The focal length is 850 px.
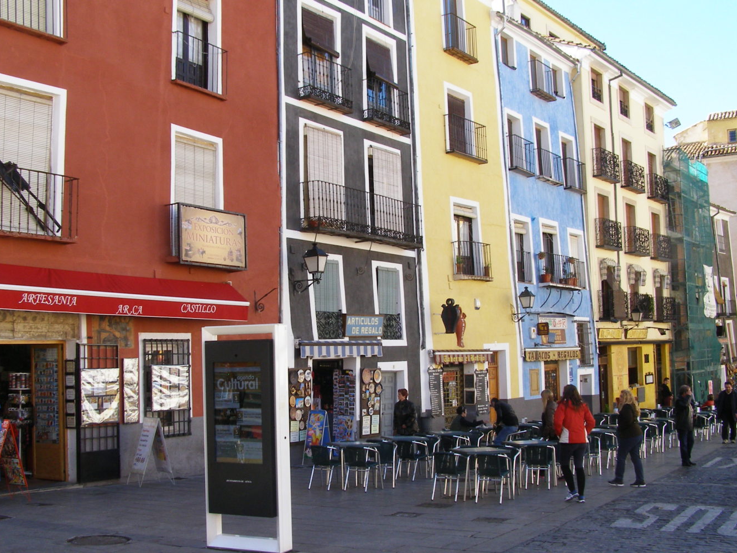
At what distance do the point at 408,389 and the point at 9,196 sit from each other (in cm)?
1105

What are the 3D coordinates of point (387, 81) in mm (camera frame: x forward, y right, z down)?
(21480, 487, -4909)

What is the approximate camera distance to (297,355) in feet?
58.9

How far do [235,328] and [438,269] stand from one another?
1377 cm

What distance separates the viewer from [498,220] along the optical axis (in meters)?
25.8

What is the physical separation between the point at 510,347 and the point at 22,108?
16.3 metres

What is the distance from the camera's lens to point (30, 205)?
1330 centimetres

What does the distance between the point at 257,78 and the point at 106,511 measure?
971cm

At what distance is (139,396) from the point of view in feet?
48.6

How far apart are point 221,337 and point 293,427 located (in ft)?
22.7

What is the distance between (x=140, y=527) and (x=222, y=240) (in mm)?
6859

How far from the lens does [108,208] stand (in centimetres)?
1441

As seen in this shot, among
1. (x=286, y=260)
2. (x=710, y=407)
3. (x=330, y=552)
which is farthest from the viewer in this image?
(x=710, y=407)

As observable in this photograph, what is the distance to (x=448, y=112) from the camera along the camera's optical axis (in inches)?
952

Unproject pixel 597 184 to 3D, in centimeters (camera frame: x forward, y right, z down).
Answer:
(3186, 854, -341)

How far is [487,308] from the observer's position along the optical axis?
80.7 feet

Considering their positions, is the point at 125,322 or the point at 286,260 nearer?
the point at 125,322

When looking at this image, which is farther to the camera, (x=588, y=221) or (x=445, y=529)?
(x=588, y=221)

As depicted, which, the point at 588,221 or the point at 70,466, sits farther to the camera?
the point at 588,221

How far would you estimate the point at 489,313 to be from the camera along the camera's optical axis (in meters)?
24.7

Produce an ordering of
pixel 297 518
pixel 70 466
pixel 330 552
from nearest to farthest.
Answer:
pixel 330 552, pixel 297 518, pixel 70 466

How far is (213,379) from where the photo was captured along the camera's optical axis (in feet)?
30.5

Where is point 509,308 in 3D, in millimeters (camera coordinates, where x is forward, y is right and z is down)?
(25667, 4233, 955)
